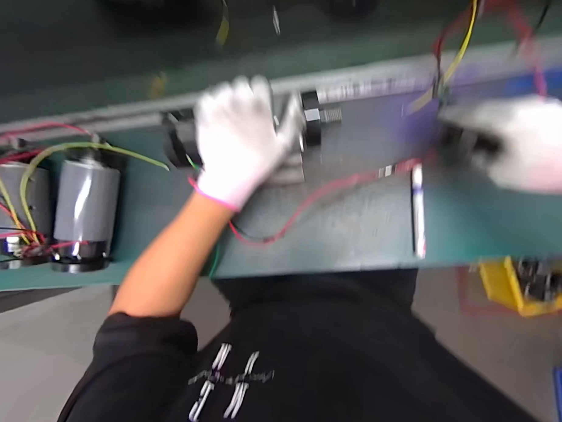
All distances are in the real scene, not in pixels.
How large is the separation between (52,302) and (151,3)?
1.076m

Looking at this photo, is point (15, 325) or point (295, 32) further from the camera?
point (15, 325)

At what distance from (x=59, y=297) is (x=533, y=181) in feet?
4.455

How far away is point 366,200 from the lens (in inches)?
16.15

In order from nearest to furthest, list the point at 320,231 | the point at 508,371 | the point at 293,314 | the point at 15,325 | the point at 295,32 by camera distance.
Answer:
the point at 293,314
the point at 320,231
the point at 295,32
the point at 15,325
the point at 508,371

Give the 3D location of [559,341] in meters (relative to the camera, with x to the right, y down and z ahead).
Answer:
(1.205, 0.562, 1.030)

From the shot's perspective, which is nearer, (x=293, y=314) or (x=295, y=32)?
(x=293, y=314)

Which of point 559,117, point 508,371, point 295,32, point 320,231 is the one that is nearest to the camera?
point 559,117

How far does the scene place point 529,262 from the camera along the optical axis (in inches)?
32.95

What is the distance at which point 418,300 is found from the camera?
41.20 inches

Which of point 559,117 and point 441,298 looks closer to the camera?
point 559,117

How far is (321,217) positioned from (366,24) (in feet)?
1.226

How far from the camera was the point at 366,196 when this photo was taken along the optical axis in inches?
16.12

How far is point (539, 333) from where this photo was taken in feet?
3.197

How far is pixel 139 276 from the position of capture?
31.9 centimetres

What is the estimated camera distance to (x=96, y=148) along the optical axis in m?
0.422

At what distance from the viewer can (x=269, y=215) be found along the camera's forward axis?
43.0 centimetres

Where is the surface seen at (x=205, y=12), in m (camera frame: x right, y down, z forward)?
(-0.140, -0.368, 0.441)

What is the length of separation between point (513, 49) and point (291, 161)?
0.410 metres

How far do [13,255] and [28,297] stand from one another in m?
0.657

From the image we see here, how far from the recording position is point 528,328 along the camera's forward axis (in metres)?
0.974

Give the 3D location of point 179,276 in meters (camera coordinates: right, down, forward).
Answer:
(-0.131, 0.084, 0.306)

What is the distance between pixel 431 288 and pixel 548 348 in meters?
0.507
